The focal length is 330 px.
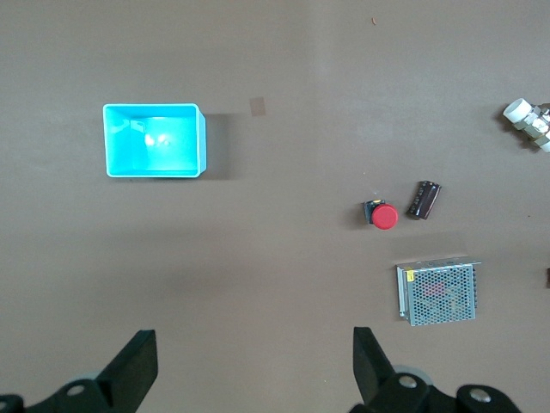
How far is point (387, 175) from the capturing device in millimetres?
563

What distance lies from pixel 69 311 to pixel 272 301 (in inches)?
14.80

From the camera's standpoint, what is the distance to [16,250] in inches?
23.41

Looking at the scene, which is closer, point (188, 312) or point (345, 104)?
point (345, 104)

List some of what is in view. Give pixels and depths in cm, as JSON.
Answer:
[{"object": "cyan box", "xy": [154, 142], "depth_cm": 56.5}]

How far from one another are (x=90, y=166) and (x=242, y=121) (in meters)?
0.275

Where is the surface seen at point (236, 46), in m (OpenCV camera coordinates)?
(-0.067, -0.268, 0.541)

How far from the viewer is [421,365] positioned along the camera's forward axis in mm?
607

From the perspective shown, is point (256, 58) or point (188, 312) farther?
point (188, 312)

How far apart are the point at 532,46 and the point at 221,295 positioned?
25.94 inches

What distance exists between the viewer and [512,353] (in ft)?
1.965

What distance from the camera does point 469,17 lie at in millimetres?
525

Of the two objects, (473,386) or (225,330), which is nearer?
(473,386)

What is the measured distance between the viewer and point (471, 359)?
603 mm

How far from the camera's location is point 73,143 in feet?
1.862

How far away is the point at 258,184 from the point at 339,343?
0.323 meters

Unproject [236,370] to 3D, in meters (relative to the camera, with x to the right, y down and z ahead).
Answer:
(-0.076, 0.297, 0.616)

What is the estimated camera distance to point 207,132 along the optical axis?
560mm
